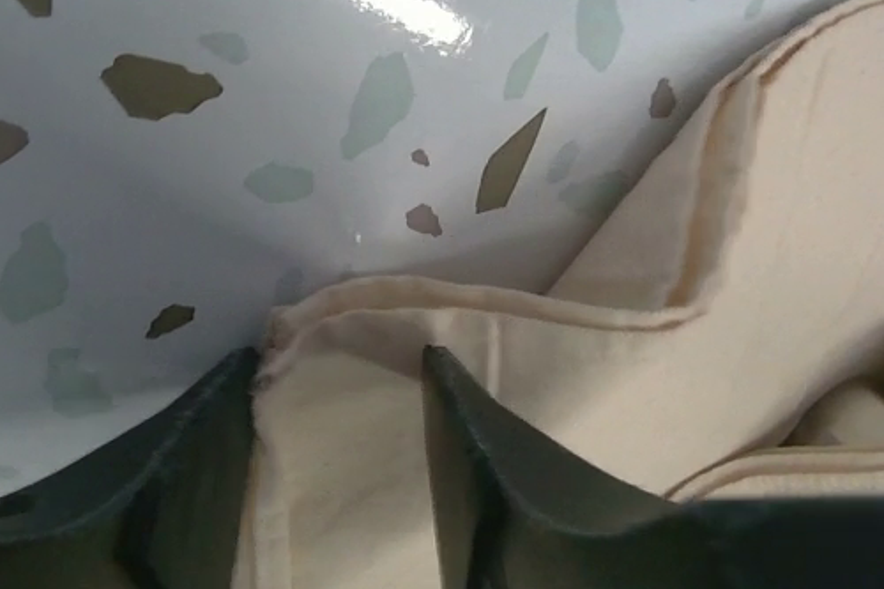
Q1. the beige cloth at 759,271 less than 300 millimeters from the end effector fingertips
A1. Yes.

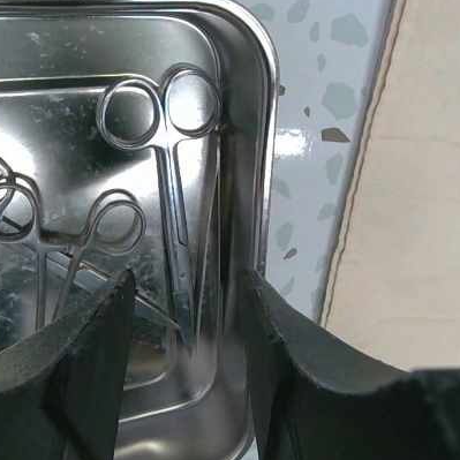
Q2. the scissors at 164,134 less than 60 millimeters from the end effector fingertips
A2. No.

